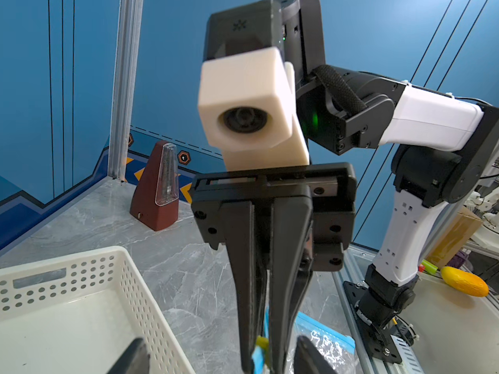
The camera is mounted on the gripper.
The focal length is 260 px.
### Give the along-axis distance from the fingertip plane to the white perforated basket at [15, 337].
19.4 centimetres

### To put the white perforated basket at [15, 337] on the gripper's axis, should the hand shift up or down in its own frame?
Down

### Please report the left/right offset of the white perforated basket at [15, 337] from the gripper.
Left: 29.6 centimetres

